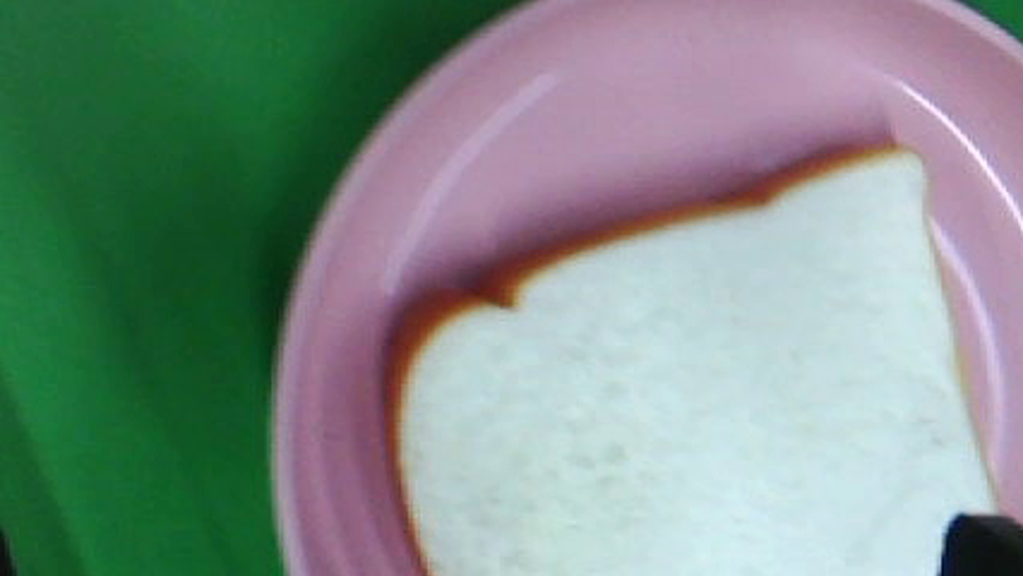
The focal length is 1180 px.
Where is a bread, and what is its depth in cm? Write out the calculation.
Position in the image: (685, 440)
Edge pixels: (413, 542), (956, 363)
Apparent size = sqrt((956 - 413)^2 + (542 - 363)^2) = 572 px
Actual size: about 12.8 cm
Distance from the camera = focal length * actual size / apparent size = 1180 * 12.8 / 572 = 26.4 cm
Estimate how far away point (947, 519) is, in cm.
27.0
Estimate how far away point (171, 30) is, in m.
0.258
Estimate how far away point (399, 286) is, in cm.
25.9
